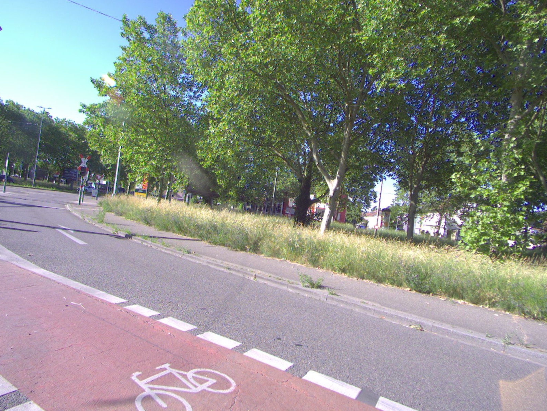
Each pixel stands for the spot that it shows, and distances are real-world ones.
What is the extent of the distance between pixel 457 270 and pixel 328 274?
3.09 m

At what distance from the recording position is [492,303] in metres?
7.32

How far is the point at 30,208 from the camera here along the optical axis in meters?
19.7

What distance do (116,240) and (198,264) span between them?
427 centimetres

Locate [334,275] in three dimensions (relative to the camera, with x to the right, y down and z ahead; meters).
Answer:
(1.65, 1.81, 9.11)

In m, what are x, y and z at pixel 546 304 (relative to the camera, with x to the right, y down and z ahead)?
(5.32, 1.86, 6.63)

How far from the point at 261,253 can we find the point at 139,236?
15.8 feet

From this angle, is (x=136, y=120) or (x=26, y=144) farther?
(x=26, y=144)

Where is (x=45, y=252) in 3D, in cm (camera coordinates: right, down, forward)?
(-526, 105, 766)

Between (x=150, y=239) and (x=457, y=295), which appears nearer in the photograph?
(x=457, y=295)

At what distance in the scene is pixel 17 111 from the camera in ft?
225

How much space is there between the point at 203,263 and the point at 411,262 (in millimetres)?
5574

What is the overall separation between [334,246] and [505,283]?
395 centimetres

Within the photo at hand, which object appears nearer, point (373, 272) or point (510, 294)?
point (510, 294)

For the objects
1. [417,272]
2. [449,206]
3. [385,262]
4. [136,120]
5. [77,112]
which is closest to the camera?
[417,272]

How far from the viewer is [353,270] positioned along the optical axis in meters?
9.14

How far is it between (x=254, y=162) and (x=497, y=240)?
2118 cm

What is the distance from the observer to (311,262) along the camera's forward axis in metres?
9.90

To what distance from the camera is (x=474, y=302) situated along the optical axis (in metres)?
7.45

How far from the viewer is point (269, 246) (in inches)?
424

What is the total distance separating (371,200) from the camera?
177 feet

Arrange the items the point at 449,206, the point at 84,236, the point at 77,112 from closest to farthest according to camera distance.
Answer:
1. the point at 84,236
2. the point at 77,112
3. the point at 449,206

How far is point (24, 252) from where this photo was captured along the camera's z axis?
7.46 m
